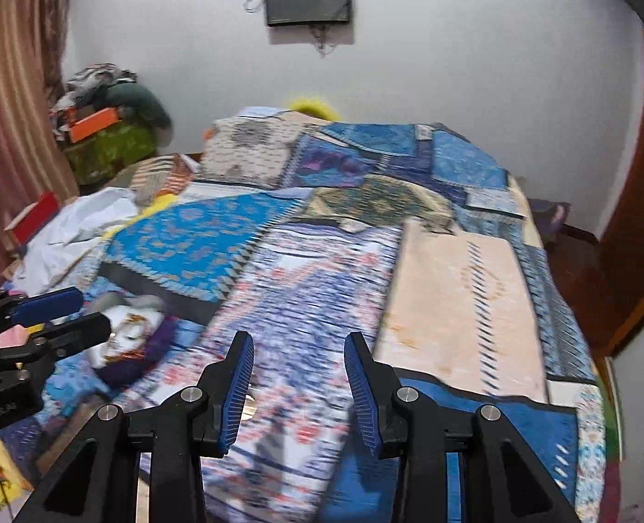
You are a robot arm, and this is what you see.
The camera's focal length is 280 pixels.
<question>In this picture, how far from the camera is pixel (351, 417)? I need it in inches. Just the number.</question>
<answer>6.2</answer>
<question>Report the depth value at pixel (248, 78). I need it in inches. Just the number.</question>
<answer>48.9</answer>
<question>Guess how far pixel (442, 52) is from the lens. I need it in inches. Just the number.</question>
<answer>39.1</answer>
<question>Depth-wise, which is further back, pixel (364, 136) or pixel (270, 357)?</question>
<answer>pixel (364, 136)</answer>
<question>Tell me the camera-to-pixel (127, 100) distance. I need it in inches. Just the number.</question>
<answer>43.5</answer>
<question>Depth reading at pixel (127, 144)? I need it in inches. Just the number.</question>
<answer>49.1</answer>
